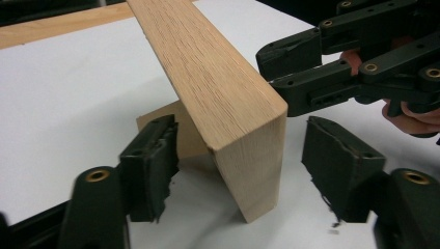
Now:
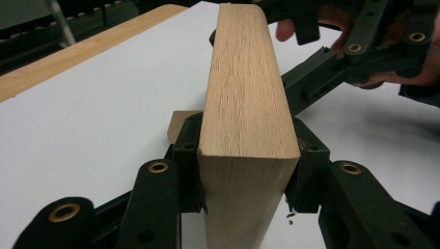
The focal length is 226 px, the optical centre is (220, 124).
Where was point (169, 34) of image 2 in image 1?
hidden
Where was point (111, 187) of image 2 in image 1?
[87, 149]
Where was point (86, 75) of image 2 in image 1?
[97, 38]
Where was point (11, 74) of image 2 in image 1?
[30, 23]
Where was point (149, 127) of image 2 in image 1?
[142, 101]
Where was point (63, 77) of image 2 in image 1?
[75, 36]
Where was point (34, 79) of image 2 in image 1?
[49, 33]
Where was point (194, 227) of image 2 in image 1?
hidden
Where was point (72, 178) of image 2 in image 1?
[53, 133]
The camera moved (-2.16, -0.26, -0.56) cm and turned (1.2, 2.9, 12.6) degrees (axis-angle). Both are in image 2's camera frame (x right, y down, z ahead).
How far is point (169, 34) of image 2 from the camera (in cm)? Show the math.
In image 1: hidden, so can't triangulate
Depth by eye ≈ 38.7 cm
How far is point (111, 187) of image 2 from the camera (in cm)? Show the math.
In image 1: (87, 149)
Lens distortion: small
Corrected for the turn = (87, 149) rotated by (-1.2, -2.9, -12.6) degrees = (80, 185)
Disparity in x = 80 − 111 = -31 px
Pixels from centre = 80 − 220 = -140 px
Depth = (focal length × move right − pixels from centre × move ahead) / disparity = (226 × (-2.16) − (-140) × (-0.56)) / (-31) = (-488.16 − 78.4) / (-31) = -566.56 / (-31) = 18.3 cm
